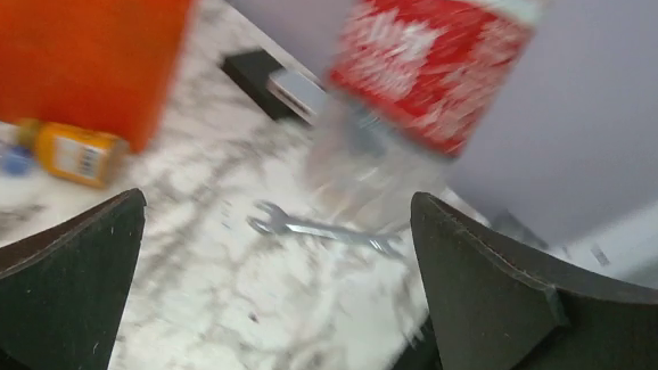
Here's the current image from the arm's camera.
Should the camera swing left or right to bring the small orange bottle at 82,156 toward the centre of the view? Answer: Left.
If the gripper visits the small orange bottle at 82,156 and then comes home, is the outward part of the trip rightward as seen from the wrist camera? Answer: No.
